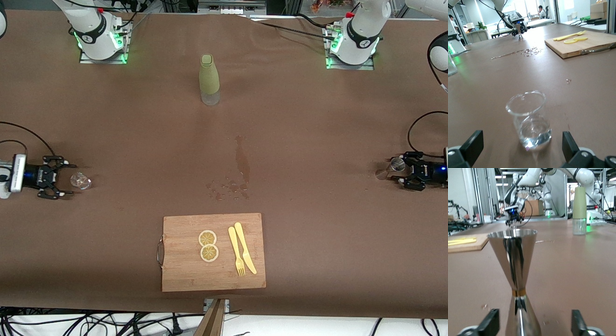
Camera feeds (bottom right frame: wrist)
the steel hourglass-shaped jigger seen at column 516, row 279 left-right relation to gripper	Left.
